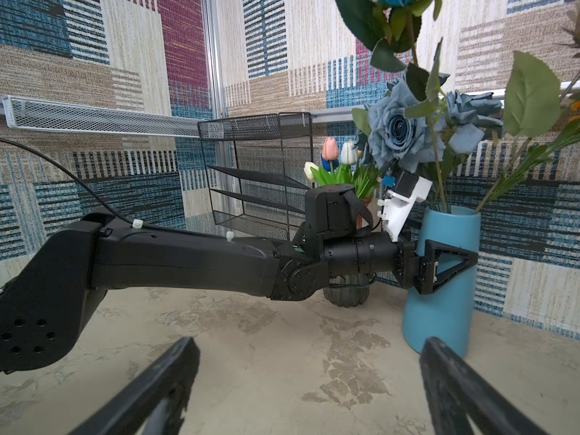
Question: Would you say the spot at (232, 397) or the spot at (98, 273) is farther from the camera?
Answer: the spot at (232, 397)

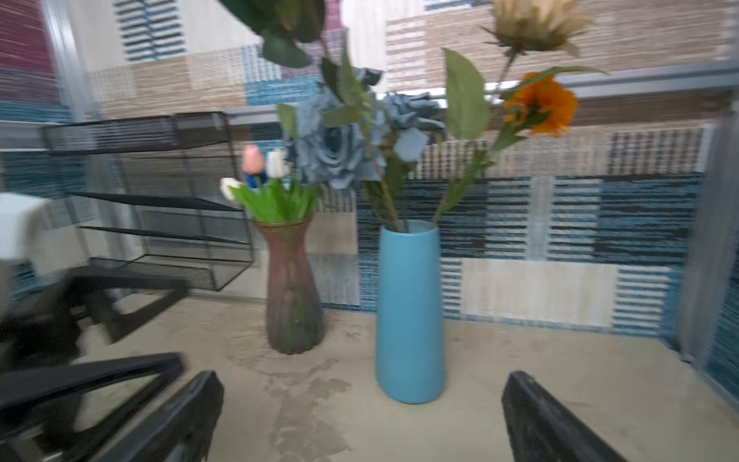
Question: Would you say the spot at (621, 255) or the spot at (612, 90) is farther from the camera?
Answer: the spot at (621, 255)

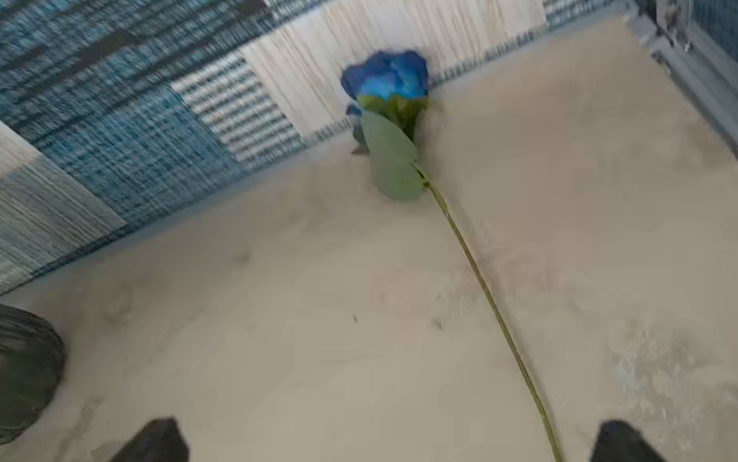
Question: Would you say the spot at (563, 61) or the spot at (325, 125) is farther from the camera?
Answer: the spot at (325, 125)

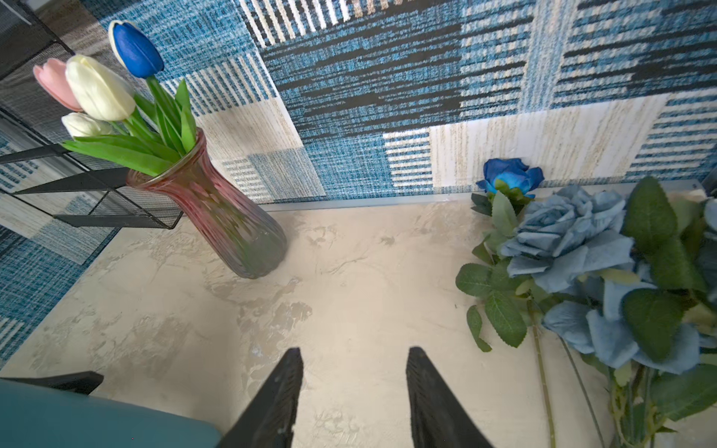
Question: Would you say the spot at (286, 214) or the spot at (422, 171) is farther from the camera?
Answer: the spot at (286, 214)

